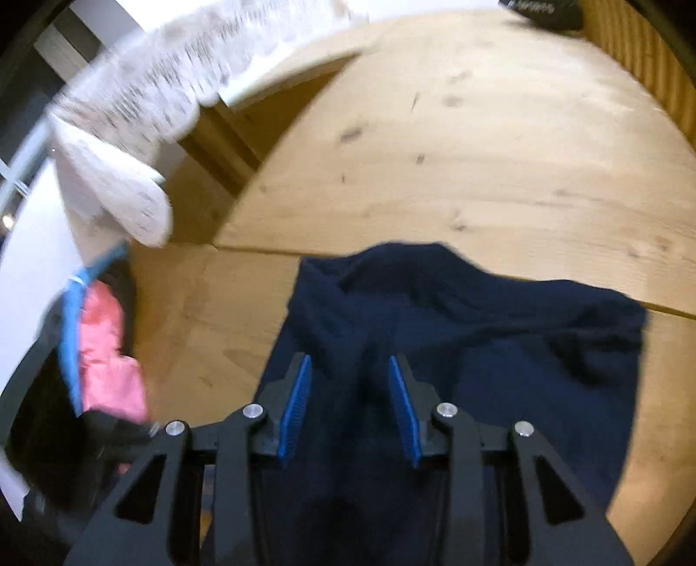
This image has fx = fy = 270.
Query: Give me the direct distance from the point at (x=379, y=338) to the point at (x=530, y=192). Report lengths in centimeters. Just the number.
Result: 23.8
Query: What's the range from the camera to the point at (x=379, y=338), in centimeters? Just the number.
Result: 21.4
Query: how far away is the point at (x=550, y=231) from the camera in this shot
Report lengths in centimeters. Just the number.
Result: 21.1
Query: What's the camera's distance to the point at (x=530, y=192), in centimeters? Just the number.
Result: 23.8
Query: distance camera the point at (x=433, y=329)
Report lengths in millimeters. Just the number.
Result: 204
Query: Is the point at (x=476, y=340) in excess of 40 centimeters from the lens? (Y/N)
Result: N
